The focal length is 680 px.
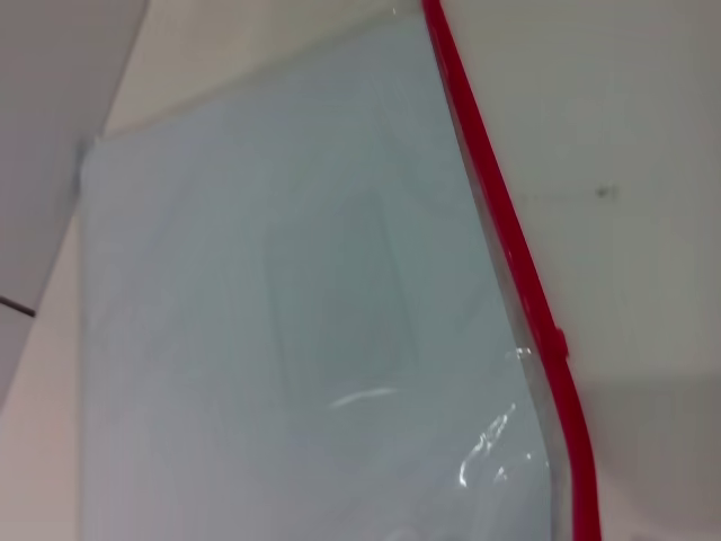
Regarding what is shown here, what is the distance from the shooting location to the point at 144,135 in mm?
410

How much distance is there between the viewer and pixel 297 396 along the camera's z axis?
0.301 meters

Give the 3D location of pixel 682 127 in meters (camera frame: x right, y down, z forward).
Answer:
(0.136, -0.060, 0.286)

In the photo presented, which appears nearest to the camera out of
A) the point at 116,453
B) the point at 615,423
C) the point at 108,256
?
the point at 615,423

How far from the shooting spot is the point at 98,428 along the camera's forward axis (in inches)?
13.29

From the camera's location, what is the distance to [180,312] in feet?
1.131

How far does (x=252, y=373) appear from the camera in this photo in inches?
12.36

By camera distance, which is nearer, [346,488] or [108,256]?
[346,488]

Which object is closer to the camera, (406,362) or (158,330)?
(406,362)

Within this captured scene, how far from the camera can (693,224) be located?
0.882 feet

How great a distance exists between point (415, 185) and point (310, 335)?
0.280ft

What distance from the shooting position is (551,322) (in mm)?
274

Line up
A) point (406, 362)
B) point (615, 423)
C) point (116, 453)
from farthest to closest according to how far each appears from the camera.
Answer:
point (116, 453), point (406, 362), point (615, 423)

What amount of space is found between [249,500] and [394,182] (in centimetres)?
15.7

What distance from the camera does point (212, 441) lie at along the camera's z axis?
1.013 ft

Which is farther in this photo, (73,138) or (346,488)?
(73,138)

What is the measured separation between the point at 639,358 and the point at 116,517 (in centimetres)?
23.4

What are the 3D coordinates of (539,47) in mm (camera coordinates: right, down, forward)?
(89, -108, 330)

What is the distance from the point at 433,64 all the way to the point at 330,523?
22.3cm

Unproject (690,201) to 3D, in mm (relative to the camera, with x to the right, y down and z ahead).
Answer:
(133, -29, 273)

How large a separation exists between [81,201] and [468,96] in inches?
9.14

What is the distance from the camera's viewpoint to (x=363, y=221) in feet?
1.064

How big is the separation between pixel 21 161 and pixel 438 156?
0.227m
